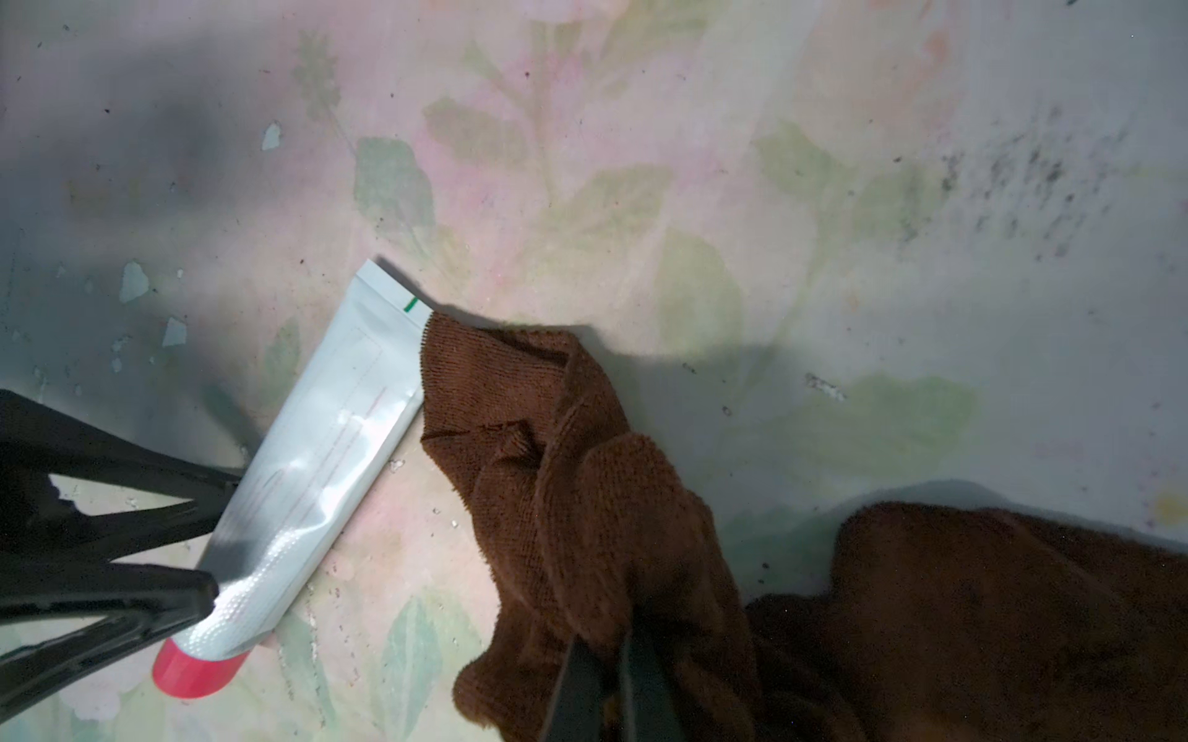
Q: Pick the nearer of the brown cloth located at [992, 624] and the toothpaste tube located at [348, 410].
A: the brown cloth
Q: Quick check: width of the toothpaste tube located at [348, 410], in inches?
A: about 1.8 inches
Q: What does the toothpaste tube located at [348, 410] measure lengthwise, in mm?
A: about 170 millimeters
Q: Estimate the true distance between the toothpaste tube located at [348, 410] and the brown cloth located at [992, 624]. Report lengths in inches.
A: about 8.0 inches
